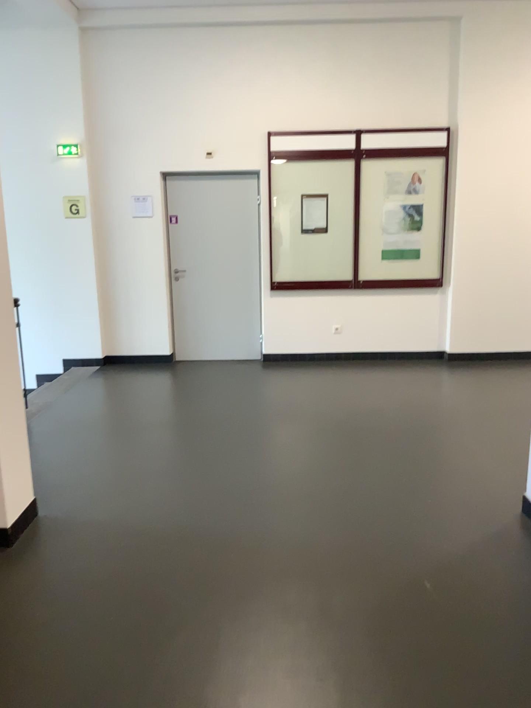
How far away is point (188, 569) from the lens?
100 inches

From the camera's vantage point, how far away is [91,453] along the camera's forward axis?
3.84m

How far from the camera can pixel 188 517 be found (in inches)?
118

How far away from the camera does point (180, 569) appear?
2.54m

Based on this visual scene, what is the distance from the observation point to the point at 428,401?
16.0 ft

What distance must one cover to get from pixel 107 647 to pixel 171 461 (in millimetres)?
1668

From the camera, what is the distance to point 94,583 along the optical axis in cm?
245

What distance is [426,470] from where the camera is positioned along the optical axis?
355 cm

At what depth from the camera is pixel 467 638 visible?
2.10m

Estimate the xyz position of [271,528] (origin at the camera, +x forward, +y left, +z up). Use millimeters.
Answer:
(2877, -22, -858)

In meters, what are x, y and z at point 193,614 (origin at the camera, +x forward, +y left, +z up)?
(2.25, 0.28, -1.00)

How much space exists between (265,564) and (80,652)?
83 centimetres

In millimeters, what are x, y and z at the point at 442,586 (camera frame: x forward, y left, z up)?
(2400, -714, -952)

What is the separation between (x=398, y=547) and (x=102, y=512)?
150 cm

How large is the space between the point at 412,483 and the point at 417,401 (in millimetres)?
1622

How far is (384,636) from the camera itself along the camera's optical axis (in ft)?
6.93
